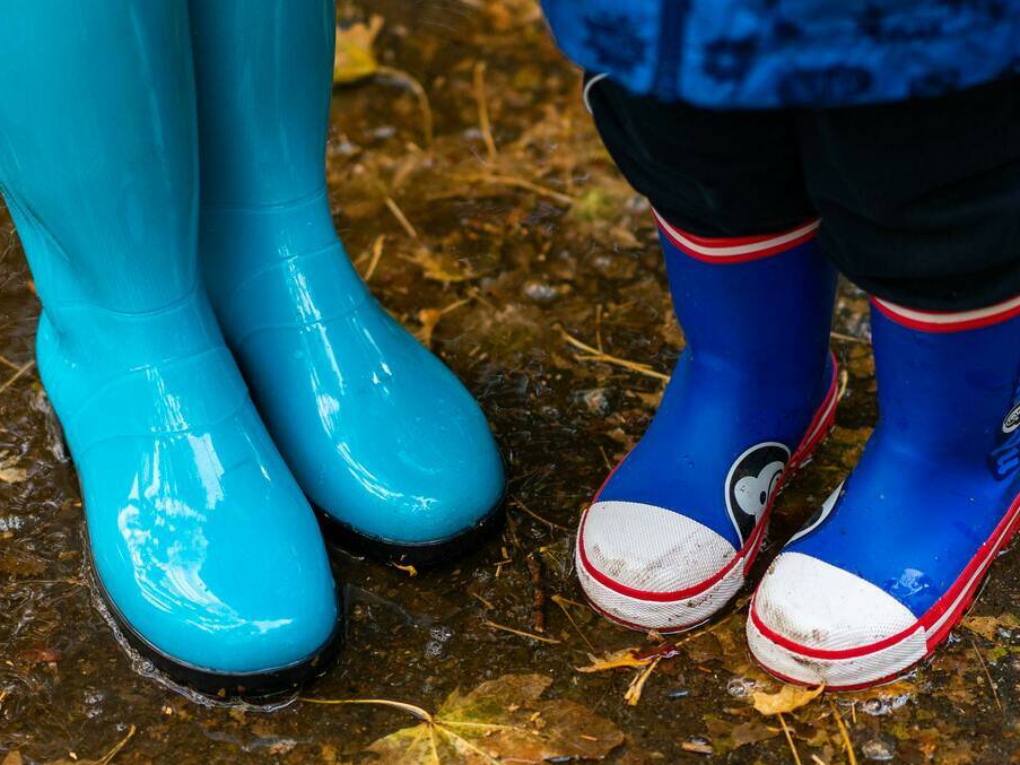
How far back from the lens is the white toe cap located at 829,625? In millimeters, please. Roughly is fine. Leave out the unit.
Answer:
922
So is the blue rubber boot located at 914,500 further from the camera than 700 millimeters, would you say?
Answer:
yes
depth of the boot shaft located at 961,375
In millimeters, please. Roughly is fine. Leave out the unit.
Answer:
884
